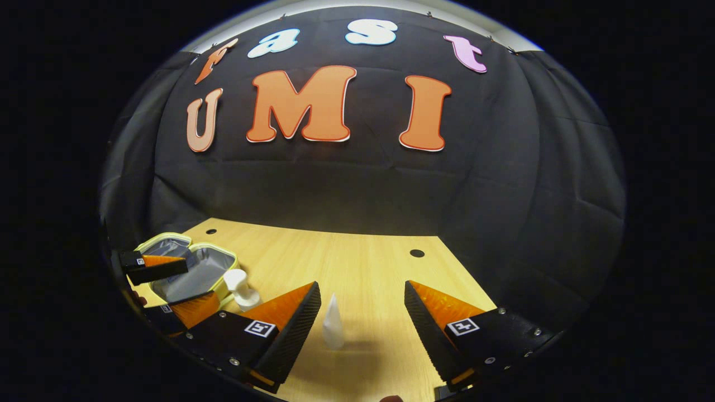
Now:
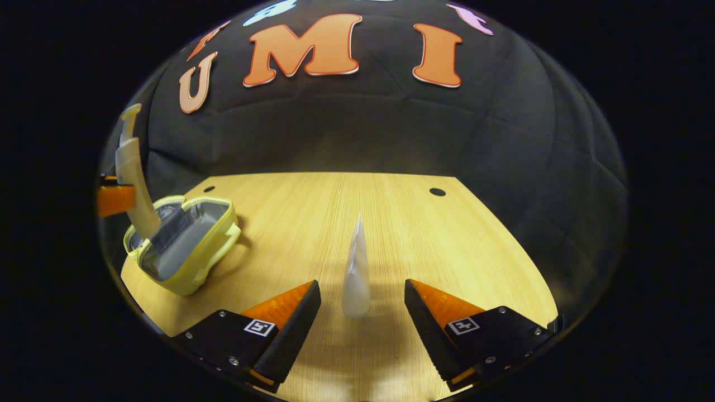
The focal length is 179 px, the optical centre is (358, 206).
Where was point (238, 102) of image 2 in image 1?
[242, 156]
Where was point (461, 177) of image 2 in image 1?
[442, 236]
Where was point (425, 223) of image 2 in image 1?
[400, 283]
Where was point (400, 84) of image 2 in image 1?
[387, 152]
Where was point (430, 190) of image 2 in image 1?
[410, 251]
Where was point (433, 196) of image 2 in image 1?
[412, 257]
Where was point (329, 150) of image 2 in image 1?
[322, 212]
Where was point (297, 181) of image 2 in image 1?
[292, 238]
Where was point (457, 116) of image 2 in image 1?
[440, 181]
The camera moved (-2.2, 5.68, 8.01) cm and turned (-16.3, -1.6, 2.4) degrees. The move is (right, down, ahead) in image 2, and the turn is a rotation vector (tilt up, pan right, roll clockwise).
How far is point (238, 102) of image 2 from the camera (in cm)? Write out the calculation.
Match in image 1: (242, 156)
Lens distortion: too large to triangulate
Estimated depth ≈ 39.5 cm
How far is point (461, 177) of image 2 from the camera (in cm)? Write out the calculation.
Match in image 1: (442, 236)
Lens distortion: too large to triangulate
Estimated depth ≈ 62.8 cm
